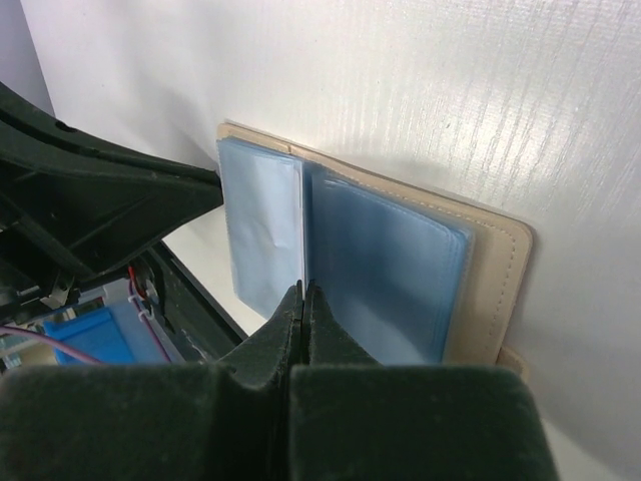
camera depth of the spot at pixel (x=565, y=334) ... 4 inches.
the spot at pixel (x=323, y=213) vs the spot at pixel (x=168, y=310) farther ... The spot at pixel (x=168, y=310).
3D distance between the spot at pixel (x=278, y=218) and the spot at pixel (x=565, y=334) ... 5 inches.
